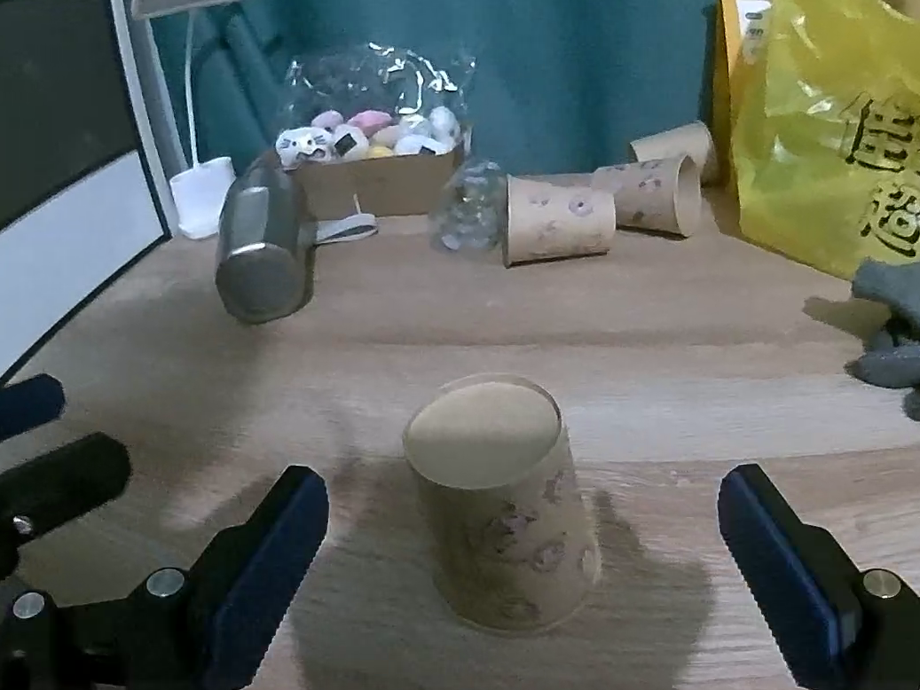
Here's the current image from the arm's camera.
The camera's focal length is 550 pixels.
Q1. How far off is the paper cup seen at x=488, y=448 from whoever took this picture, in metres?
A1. 0.165 m.

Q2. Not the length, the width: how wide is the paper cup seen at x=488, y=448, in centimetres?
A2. 4.8 cm.

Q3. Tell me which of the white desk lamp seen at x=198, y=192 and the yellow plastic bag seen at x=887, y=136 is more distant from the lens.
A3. The white desk lamp.

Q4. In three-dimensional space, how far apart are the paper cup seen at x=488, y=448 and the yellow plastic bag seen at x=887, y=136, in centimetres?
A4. 38.1 cm.

